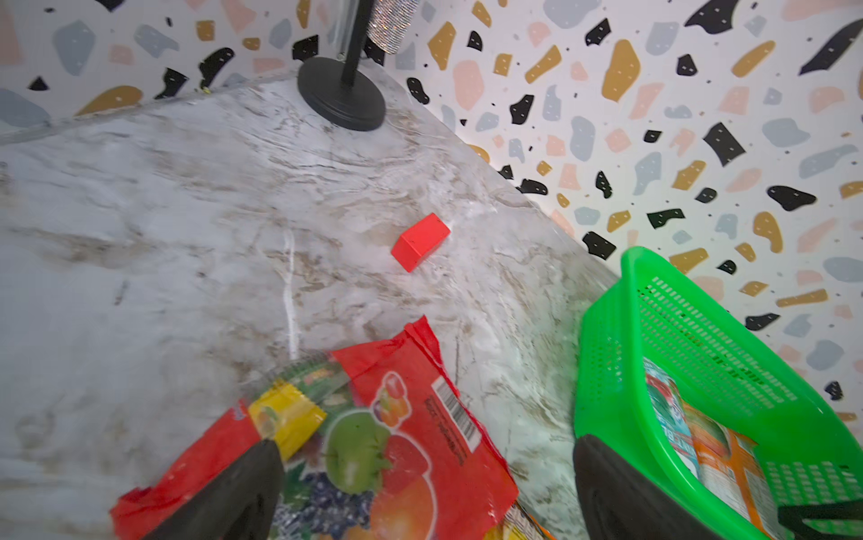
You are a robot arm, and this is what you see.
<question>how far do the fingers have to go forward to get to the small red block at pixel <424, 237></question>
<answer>217 millimetres in the pointing direction.</answer>
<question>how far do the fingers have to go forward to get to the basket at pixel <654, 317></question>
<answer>261 millimetres in the pointing direction.</answer>
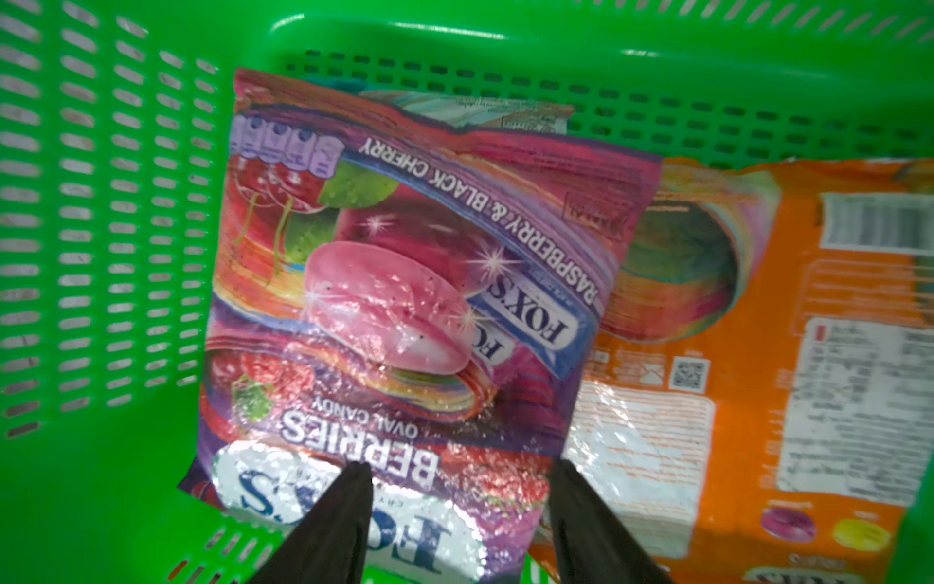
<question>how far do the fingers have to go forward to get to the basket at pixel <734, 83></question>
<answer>81 millimetres in the pointing direction.</answer>
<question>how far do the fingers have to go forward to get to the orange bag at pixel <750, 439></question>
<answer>20 millimetres in the pointing direction.</answer>
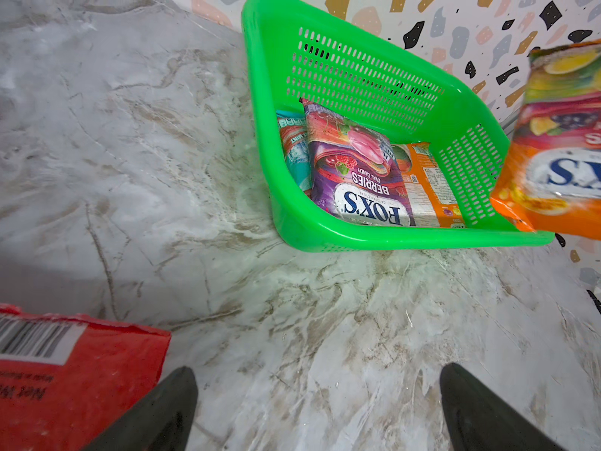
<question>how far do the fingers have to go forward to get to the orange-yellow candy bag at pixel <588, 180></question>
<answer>111 millimetres in the pointing direction.</answer>
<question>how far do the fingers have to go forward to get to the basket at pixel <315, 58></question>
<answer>285 millimetres in the pointing direction.</answer>
